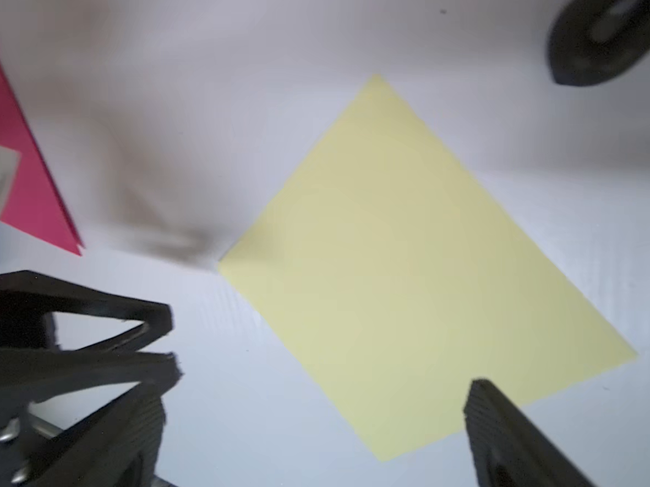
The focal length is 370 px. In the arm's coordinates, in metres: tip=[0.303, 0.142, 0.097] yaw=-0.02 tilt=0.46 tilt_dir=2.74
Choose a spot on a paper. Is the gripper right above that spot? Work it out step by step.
Paper: at (387, 268)
Where the gripper would land: (391, 259)
Gap right in the picture ~ -0.002 m
Gap up in the picture ~ -0.004 m
Picture right, in the arm's axes = (cos(yaw), sin(yaw)) = (cos(-0.02), sin(-0.02)) = (1.000, -0.020)
Picture up, in the arm's axes = (-sin(yaw), cos(yaw)) = (0.020, 1.000)
Move = gap right * picture right + gap up * picture up = -0.002 * (1.000, -0.020) + (-0.004) * (0.020, 1.000) = (-0.002, -0.004) m
Goal = tip + move = (0.303, 0.142) + (-0.002, -0.004) = (0.301, 0.138) m
Distance to move = sqrt((-0.002)**2 + (-0.004)**2) = 0.004 m
Lined up (within 0.02 m)? 0.004 < 0.02, so yes
